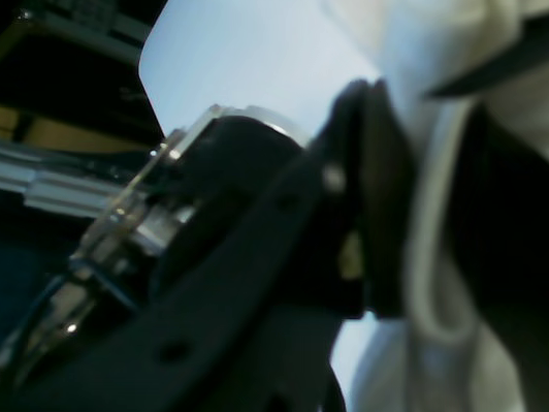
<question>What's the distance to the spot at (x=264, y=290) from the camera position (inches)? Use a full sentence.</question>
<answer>From where the picture was taken, the spot at (x=264, y=290) is about 2.8 in away.</answer>
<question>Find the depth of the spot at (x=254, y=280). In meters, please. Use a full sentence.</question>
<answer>The spot at (x=254, y=280) has a depth from the camera of 0.074 m.</answer>
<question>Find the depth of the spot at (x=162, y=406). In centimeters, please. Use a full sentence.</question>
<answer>Seen from the camera, the spot at (x=162, y=406) lies at a depth of 5.8 cm.</answer>
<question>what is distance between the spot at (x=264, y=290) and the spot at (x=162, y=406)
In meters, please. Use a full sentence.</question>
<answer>The actual distance between the spot at (x=264, y=290) and the spot at (x=162, y=406) is close to 0.018 m.</answer>
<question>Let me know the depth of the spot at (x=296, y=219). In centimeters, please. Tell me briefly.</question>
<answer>The spot at (x=296, y=219) is at a depth of 8.5 cm.</answer>
